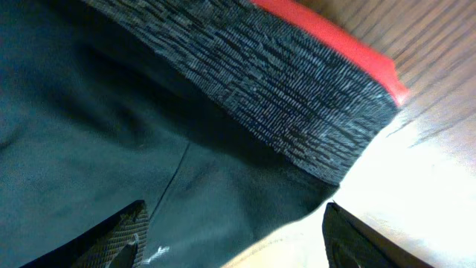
[request] What lateral offset separates the black garment at (117,138) from the gripper's fingertips?
[reply] Left by 61 mm.
[request] What is the depth gap between the gripper fingertips and the black garment at (117,138), along the approach direction only?
[reply] 39 mm.
[request] Which way, up or down in the wrist camera picture, should the jaws move so they point straight at the black garment at (117,138)?
[reply] Up.
